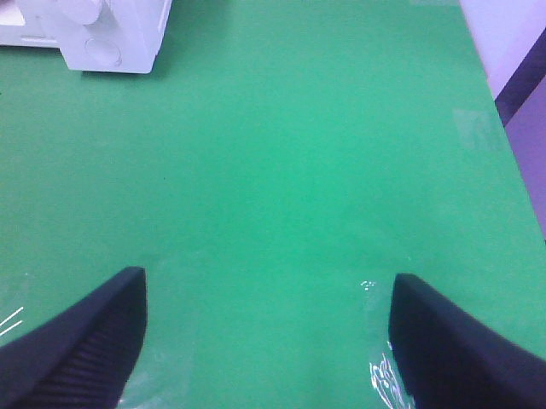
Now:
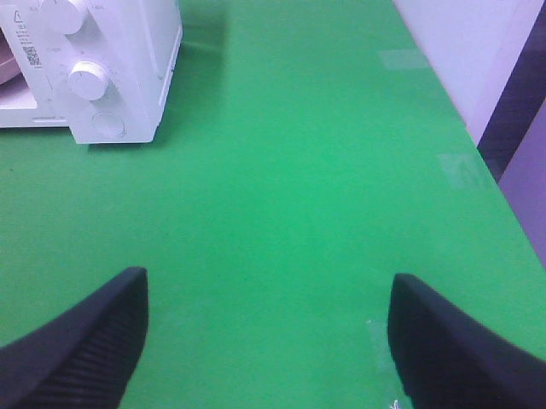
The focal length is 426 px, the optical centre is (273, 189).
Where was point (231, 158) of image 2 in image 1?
[234, 98]
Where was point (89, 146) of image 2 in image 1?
[82, 72]
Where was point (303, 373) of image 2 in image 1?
[293, 329]
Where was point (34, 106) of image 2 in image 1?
[21, 22]
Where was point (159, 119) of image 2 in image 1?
[159, 47]
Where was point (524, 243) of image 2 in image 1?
[528, 212]
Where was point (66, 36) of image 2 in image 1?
out of view
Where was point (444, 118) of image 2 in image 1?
[466, 67]
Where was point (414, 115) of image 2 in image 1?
[434, 61]
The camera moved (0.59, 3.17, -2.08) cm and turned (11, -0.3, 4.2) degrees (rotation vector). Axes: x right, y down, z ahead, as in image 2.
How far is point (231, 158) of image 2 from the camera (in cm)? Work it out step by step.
Match in image 1: (234, 98)
Lens distortion: small
With the camera's turn undone = (234, 98) rotated by (-11, 0.3, -4.2) degrees = (234, 184)
Parallax in y = 184 - 158 = 26 px
Pixels from centre = 184 - 189 = -5 px
Depth = (focal length · move down - pixels from centre · move ahead) / parallax = (426 · 3.17 - (-5) · (-2.08)) / 26 = (1350.42 - 10.4) / 26 = 1340.02 / 26 = 51.5 cm
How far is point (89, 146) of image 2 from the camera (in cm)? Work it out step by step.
Match in image 1: (82, 72)
Lens distortion: small
With the camera's turn undone = (82, 72) rotated by (-11, 0.3, -4.2) degrees = (85, 170)
Parallax in y = 170 - 146 = 24 px
Pixels from centre = 170 - 189 = -19 px
Depth = (focal length · move down - pixels from centre · move ahead) / parallax = (426 · 3.17 - (-19) · (-2.08)) / 24 = (1350.42 - 39.52) / 24 = 1310.9 / 24 = 54.6 cm
